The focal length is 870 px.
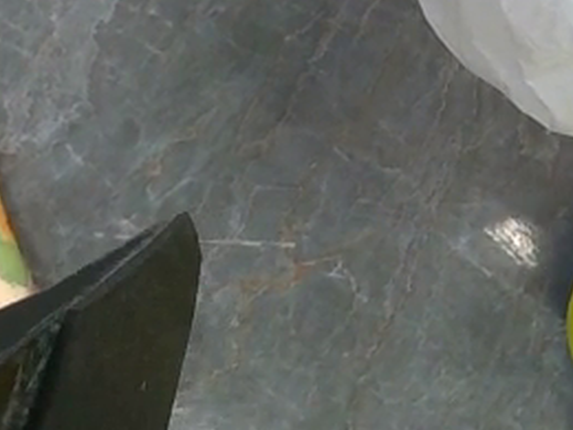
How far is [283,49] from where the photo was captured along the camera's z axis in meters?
0.43

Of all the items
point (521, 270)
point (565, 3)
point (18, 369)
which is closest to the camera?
point (18, 369)

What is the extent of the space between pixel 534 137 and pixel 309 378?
0.16m

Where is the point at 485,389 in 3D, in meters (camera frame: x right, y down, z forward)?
(0.097, 0.084, 0.417)

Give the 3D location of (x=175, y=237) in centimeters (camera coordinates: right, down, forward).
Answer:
(-1.7, 0.3, 14.4)

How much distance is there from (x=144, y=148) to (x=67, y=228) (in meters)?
0.05

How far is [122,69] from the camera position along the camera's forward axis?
1.413 feet

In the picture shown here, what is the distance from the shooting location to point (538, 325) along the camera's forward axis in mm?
419

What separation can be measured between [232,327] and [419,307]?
0.293 feet

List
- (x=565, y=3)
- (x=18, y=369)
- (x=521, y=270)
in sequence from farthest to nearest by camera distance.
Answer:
1. (x=521, y=270)
2. (x=565, y=3)
3. (x=18, y=369)

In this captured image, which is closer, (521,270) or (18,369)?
(18,369)

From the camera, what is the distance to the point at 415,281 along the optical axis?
422 millimetres

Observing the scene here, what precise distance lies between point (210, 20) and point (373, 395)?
198 mm

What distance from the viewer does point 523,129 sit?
42.6cm

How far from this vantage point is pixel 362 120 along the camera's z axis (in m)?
0.43

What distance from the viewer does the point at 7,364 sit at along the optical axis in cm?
9.2

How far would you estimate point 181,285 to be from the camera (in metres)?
0.15

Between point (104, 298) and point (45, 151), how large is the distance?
1.086 ft

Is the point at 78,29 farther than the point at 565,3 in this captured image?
Yes

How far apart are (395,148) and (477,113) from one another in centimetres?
4.6

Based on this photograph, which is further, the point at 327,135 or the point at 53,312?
the point at 327,135

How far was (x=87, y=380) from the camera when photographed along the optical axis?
10.7 centimetres

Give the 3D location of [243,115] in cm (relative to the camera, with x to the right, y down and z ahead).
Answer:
(-2.0, -4.9, 42.8)
